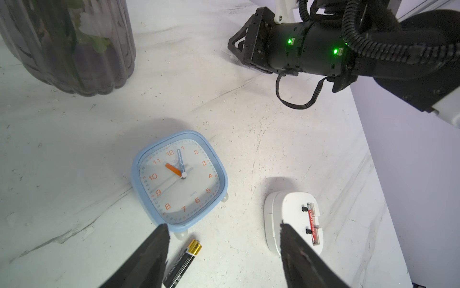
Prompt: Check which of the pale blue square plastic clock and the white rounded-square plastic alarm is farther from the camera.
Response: the white rounded-square plastic alarm

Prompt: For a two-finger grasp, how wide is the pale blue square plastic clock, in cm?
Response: around 9.0 centimetres

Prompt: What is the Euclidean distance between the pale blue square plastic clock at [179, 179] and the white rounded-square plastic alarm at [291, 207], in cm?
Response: around 17.0 centimetres

